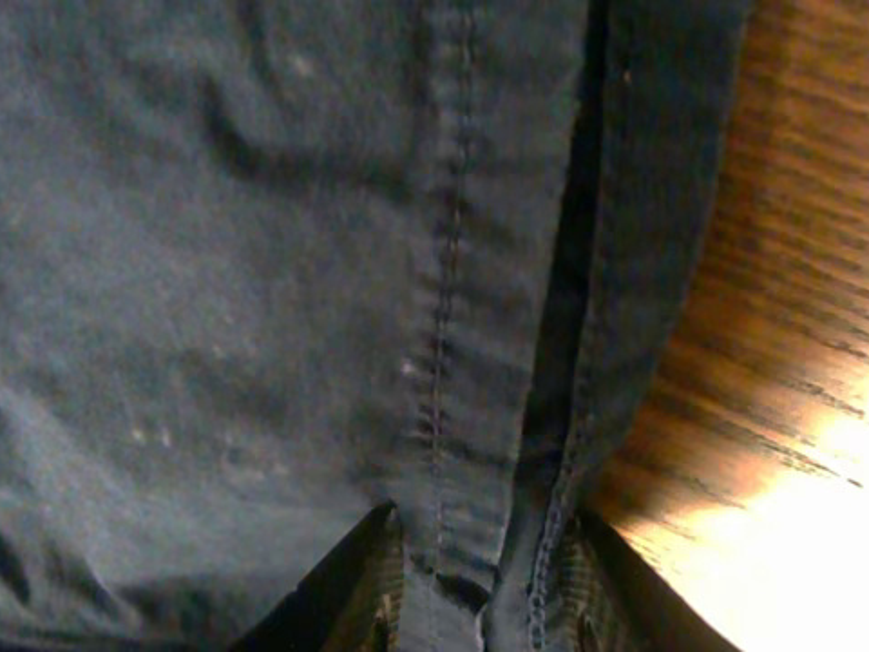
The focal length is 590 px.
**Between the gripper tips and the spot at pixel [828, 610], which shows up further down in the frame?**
The spot at pixel [828, 610].

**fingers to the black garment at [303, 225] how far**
0.057 m.

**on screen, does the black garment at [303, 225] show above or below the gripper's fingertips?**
Above.

